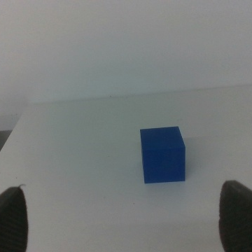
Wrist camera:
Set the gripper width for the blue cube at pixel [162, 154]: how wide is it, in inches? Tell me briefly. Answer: Close to 2.0 in.
